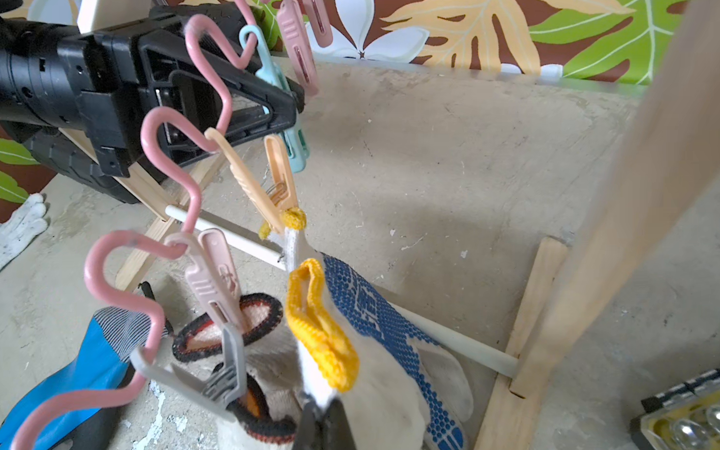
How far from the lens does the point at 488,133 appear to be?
0.390 m

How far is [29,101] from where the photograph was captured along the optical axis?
16.7 cm

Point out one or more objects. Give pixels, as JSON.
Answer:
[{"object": "blue-dotted white glove", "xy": [381, 327]}, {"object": "orange clip", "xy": [277, 180]}]

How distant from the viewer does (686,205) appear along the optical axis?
0.073 metres

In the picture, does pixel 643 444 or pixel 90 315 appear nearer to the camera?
pixel 643 444

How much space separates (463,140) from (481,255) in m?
0.137

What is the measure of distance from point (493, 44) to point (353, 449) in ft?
1.584

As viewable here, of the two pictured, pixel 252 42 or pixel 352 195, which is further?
pixel 352 195

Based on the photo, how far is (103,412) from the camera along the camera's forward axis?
0.269 metres

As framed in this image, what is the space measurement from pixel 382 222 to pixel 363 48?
31.5 cm

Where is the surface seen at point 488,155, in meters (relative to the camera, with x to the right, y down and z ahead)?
(0.135, -0.069, 0.375)

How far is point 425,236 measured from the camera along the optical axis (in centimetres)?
33.9

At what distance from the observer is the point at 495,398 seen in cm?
24.8

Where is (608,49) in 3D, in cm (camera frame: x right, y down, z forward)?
(26.6, -17.8, 39.7)

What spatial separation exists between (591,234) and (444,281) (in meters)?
0.227

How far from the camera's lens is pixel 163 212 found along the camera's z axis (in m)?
0.394

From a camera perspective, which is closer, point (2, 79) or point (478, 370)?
point (2, 79)

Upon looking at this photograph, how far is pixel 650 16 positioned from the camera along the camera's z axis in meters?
0.361
